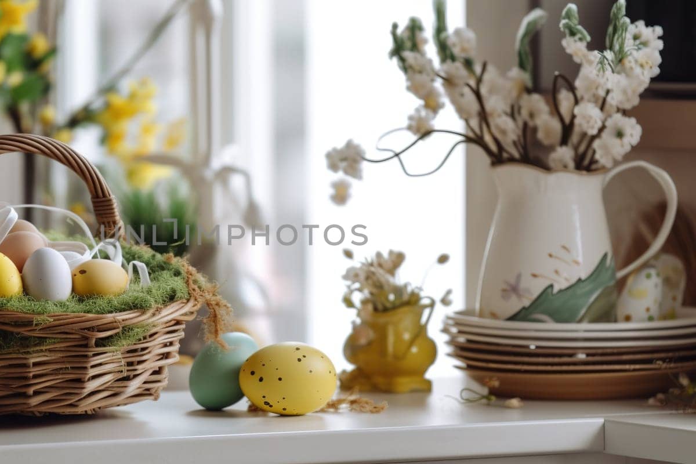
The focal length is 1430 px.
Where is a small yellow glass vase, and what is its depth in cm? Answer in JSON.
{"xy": [390, 350], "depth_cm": 118.2}
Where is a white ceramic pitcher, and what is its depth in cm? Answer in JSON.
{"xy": [557, 245], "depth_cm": 114.9}
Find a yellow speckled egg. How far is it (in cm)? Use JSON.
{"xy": [287, 379], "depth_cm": 104.7}
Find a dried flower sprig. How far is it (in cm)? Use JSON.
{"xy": [383, 283], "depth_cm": 120.1}
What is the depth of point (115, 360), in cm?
100.4
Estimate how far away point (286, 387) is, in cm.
104.6
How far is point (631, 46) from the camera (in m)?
1.11
